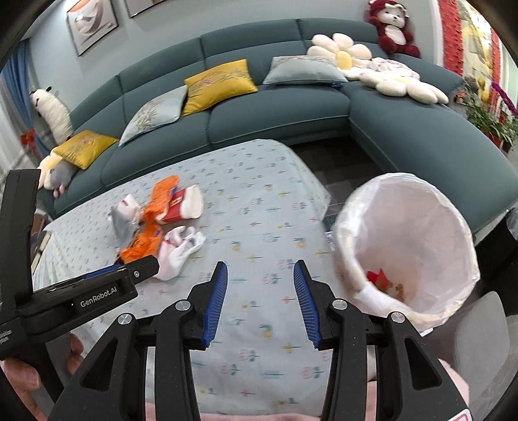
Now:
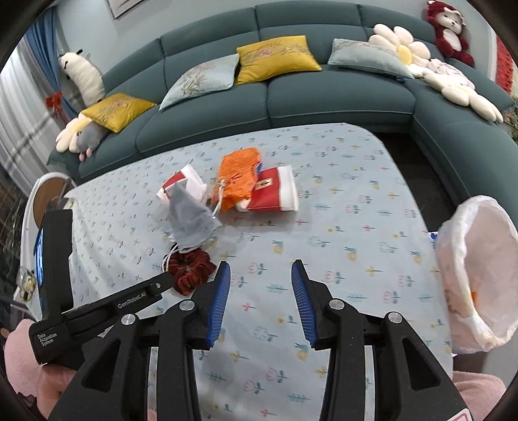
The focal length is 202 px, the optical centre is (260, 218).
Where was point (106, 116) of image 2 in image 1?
[75, 154]
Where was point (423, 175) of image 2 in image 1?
[370, 172]
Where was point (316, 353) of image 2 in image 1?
hidden
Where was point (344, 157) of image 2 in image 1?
[247, 170]
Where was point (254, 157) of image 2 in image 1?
[173, 182]
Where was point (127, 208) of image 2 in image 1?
[91, 233]
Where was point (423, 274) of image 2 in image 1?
[307, 256]
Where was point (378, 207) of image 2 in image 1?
[268, 205]
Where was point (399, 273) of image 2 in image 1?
[280, 257]
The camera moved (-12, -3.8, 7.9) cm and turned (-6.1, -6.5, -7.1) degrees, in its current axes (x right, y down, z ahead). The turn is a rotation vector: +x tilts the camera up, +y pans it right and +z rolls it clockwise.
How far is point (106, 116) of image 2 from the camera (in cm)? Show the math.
Match in image 1: (75, 154)
Lens distortion: too large to triangulate
Depth by eye ≈ 87.3 cm
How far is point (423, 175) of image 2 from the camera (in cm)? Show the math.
Match in image 1: (370, 172)
Lens distortion: too large to triangulate
Depth by eye ≈ 78.3 cm
